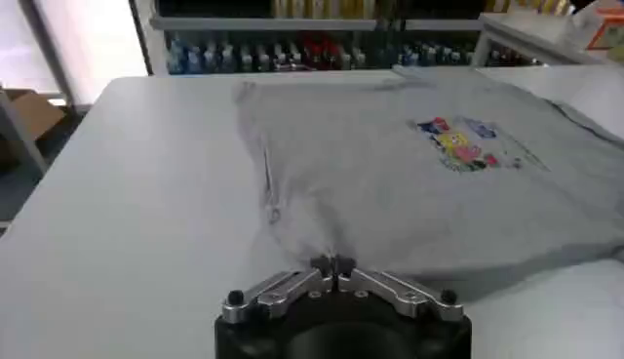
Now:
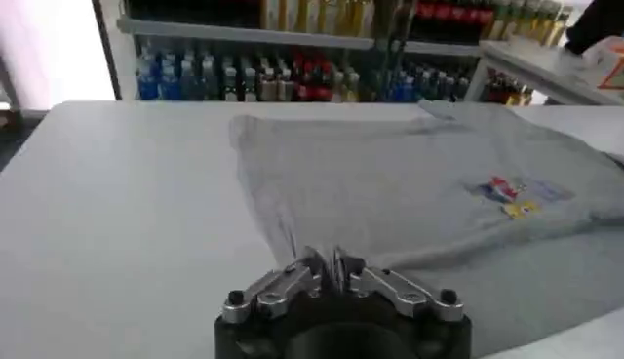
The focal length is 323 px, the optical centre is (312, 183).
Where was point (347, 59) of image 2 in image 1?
[357, 42]
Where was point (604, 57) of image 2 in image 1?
[590, 19]
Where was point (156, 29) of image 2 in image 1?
[182, 24]
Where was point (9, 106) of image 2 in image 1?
[65, 102]
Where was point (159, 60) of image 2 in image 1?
[186, 52]
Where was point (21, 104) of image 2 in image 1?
[74, 100]
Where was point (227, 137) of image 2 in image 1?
[231, 97]
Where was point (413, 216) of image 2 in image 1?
[361, 142]
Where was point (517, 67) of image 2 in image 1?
[513, 37]
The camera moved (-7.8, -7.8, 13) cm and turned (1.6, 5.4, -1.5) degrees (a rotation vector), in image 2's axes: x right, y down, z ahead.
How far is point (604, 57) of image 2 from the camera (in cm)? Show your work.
In image 1: (590, 19)
Lens distortion: small
Without the rotation = (590, 19) rotated by (-1.6, -5.4, 1.5) degrees = (541, 48)
Parallax in x = 541 − 604 = -63 px
Pixels from centre = 541 − 312 = 229 px
Depth = (focal length × move right − pixels from centre × move ahead) ÷ parallax = (323 × (-7.8) − 229 × 13) ÷ (-63) = (-2519.4 − 2977) ÷ (-63) = -5496.4 ÷ (-63) = 87.2 cm
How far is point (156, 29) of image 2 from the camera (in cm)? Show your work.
In image 1: (182, 24)
Lens distortion: small
Without the rotation = (182, 24) rotated by (-1.6, -5.4, 1.5) degrees = (152, 25)
Parallax in x = 152 − 156 = -4 px, too small to triangulate
Depth by eye ≈ 102.6 cm
